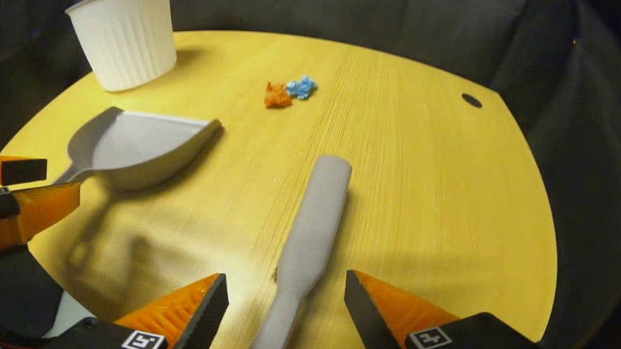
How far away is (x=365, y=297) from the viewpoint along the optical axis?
0.389 feet

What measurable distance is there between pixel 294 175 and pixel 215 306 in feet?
0.587

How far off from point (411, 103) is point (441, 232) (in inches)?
10.52

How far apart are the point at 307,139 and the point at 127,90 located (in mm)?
368

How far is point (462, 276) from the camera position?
8.17 inches

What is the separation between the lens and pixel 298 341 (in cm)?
15.8

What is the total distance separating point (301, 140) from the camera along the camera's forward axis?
305 millimetres

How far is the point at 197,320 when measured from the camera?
84 mm

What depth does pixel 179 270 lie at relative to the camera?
18.3cm

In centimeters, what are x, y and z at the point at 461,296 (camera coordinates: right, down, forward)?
(15.6, 13.1, 19.2)

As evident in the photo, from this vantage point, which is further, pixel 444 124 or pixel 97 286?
pixel 444 124

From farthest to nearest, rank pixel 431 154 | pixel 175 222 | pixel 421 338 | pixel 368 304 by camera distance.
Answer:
pixel 431 154
pixel 175 222
pixel 368 304
pixel 421 338

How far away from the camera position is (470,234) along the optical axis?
242 millimetres

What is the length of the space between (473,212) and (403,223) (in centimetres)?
10.9

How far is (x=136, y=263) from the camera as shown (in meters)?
0.179

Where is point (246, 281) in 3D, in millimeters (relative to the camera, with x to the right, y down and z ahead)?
(-51, 99, 187)

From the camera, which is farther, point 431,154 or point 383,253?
point 431,154
